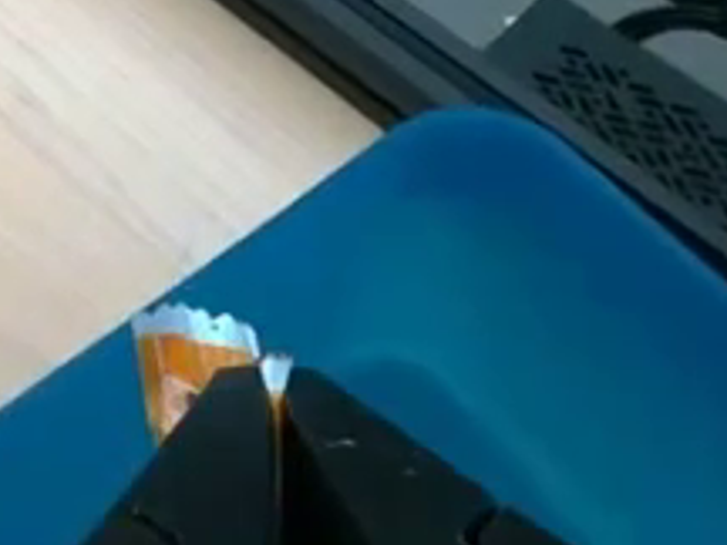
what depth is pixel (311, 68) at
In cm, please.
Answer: I'd estimate 26.4 cm.
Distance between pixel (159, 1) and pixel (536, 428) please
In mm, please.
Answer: Looks like 138 mm.
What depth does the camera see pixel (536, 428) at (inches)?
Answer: About 8.3 in from the camera.
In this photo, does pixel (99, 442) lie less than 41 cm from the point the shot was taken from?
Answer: Yes.
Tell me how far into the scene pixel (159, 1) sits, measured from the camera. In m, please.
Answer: I'd say 0.266 m.
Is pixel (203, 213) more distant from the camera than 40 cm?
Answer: No.
